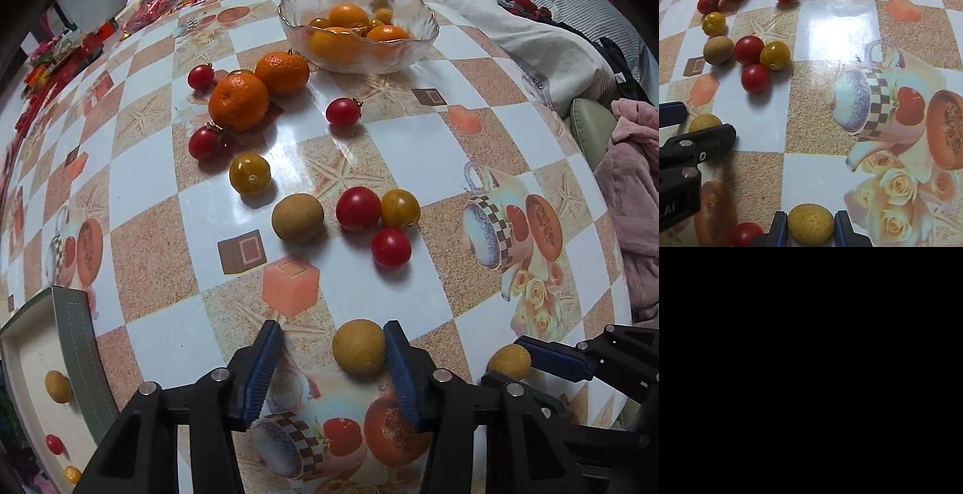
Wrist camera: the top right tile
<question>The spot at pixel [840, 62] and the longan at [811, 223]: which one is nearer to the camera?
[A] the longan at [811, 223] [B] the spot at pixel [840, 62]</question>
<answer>[A] the longan at [811, 223]</answer>
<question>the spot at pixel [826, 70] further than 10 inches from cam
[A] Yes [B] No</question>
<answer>[B] No</answer>
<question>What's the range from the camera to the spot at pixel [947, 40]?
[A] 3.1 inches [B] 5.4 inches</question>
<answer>[B] 5.4 inches</answer>
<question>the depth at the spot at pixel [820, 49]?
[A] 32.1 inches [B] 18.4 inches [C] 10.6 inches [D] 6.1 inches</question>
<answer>[D] 6.1 inches</answer>
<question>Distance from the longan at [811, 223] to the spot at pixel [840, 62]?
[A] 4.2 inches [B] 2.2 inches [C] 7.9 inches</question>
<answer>[A] 4.2 inches</answer>
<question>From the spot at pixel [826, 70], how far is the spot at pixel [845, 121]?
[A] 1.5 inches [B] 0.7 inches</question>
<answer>[A] 1.5 inches</answer>
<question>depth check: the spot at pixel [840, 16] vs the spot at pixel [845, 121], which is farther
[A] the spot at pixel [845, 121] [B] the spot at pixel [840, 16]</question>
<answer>[B] the spot at pixel [840, 16]</answer>
